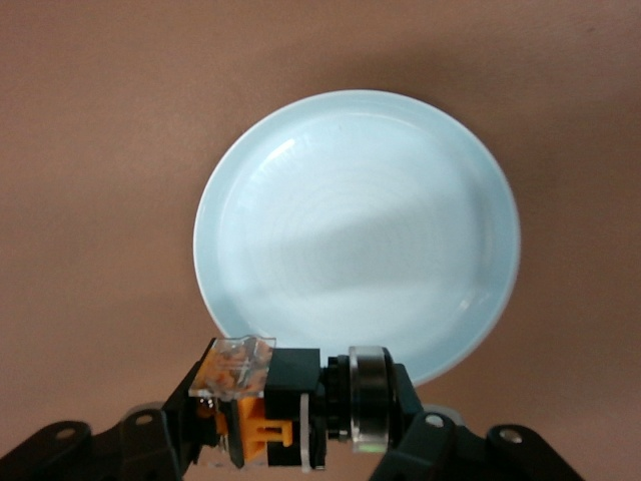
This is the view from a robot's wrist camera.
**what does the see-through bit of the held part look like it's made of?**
It looks like clear plastic.

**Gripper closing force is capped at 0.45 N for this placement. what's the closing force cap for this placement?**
0.45 N

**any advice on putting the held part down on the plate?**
Lower it slowly and open the jaws only once it's resting on the plate, so it doesn't drop or roll.

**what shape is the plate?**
round

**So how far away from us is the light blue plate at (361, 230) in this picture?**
9.1 inches

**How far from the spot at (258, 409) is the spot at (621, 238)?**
9.4 inches

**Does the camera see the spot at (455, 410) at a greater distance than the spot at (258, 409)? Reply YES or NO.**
YES

